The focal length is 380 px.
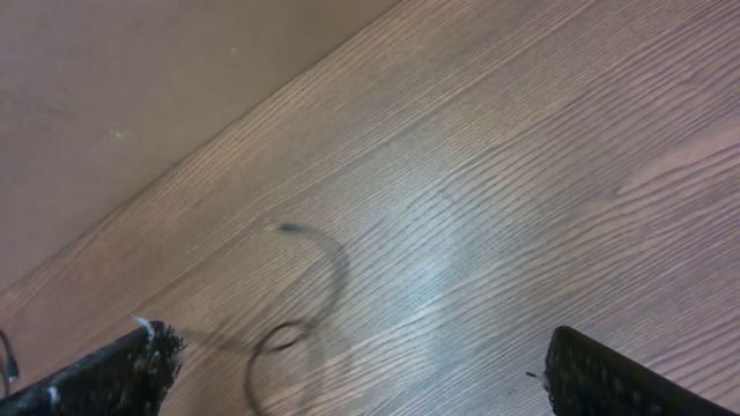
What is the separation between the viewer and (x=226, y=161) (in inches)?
22.45

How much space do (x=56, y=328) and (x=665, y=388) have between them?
0.793 meters

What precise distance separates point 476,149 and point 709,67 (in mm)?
266

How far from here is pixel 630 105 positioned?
1.424 feet

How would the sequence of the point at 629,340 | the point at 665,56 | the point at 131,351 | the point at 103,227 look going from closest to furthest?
the point at 131,351 → the point at 629,340 → the point at 665,56 → the point at 103,227

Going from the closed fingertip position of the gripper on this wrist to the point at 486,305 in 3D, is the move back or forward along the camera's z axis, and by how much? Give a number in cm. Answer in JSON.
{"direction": "forward", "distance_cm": 34.5}

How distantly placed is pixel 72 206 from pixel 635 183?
754mm

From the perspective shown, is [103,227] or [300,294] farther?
[103,227]

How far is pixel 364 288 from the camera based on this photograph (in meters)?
0.482

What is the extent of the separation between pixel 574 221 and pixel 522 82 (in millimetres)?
184

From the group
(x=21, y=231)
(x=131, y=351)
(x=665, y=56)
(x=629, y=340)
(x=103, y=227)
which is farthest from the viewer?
(x=103, y=227)

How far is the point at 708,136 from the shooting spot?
1.339 feet

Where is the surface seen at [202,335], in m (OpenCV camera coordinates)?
(-0.234, 0.184, 0.532)

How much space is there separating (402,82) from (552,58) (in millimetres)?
190

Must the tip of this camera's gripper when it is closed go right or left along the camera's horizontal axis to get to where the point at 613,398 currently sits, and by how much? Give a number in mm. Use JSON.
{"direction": "right", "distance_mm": 47}

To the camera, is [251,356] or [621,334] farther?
[251,356]

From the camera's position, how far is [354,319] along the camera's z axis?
1.571ft

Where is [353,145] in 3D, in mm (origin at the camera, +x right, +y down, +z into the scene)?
(-19, -85, 519)

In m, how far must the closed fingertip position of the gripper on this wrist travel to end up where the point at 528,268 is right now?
0.391

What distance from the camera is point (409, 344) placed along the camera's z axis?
0.456 meters

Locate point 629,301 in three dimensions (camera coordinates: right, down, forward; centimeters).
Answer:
(28.5, 10.2, 40.3)

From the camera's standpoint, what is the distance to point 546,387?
41.0cm

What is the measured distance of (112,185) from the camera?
0.561 metres

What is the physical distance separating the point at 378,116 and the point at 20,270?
64.8cm

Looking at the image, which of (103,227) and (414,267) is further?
(103,227)

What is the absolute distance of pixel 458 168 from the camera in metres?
0.476

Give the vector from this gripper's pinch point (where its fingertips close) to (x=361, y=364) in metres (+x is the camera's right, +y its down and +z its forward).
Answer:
(-0.007, 0.163, 0.372)
